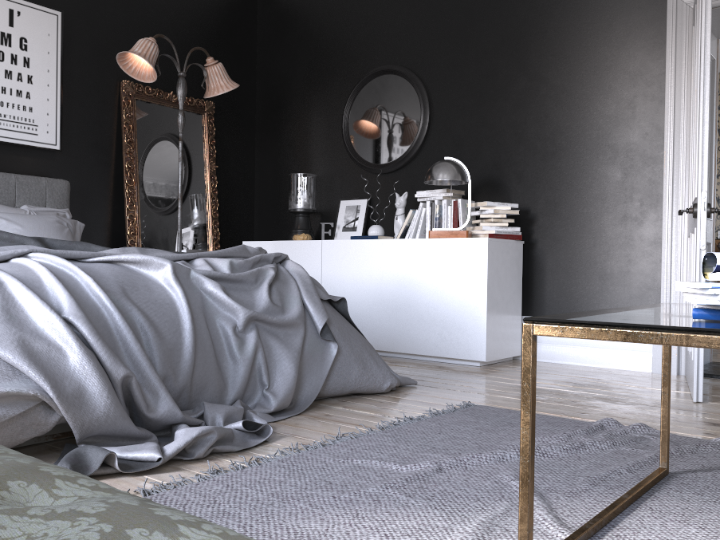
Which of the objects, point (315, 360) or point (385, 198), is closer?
point (315, 360)

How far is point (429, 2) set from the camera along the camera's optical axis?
231 inches

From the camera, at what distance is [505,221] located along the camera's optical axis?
510 centimetres

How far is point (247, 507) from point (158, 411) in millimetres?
766

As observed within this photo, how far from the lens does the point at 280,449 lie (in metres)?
2.56

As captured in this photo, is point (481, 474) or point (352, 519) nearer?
point (352, 519)

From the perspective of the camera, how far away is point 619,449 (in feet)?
8.64

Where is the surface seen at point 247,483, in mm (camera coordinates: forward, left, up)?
(2120, 339, -645)

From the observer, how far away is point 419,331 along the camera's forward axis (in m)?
5.12

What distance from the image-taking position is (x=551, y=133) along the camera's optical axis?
17.1 ft

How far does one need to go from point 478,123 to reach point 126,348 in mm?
3763

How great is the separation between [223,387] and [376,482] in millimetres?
1070

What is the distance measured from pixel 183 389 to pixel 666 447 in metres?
1.76

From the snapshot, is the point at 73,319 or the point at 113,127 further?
the point at 113,127

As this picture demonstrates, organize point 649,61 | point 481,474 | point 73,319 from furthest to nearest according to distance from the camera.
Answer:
point 649,61 → point 73,319 → point 481,474

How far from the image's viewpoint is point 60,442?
2.59 meters

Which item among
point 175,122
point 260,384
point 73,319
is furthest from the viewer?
point 175,122

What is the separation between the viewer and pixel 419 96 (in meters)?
5.86

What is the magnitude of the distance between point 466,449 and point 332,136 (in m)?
4.36

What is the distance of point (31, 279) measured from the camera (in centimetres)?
259

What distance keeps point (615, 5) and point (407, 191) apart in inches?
81.5

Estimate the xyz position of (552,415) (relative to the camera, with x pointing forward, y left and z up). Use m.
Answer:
(3.26, -0.89, -0.67)

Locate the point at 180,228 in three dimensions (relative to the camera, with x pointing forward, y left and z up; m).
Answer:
(5.52, 1.41, 0.33)
